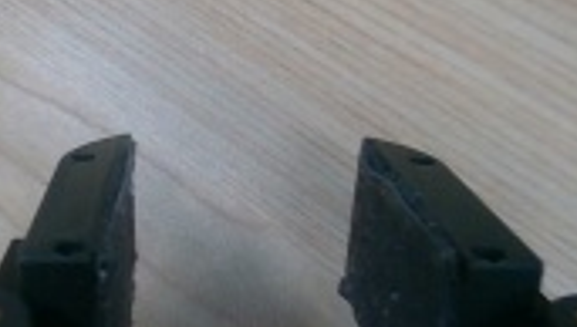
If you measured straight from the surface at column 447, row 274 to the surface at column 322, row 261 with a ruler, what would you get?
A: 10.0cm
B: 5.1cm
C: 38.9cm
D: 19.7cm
B
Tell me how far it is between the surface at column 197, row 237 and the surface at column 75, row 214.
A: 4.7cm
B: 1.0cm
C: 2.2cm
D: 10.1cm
A
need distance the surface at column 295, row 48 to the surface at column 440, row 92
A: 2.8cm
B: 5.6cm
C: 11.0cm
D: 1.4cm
A
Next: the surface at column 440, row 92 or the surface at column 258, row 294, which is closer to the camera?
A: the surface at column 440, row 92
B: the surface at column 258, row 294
B
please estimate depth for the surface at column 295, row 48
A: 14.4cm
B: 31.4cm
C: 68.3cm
A
